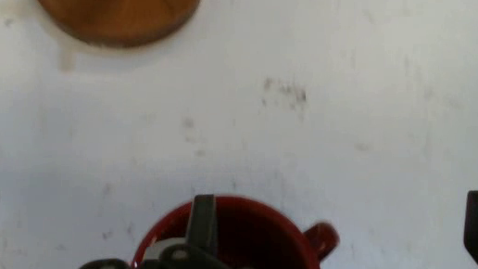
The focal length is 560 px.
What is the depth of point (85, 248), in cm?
37.9
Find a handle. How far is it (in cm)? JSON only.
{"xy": [322, 237], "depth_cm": 33.1}
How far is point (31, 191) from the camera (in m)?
0.40
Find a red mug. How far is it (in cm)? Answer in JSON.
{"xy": [258, 238], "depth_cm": 33.8}
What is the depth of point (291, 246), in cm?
30.8
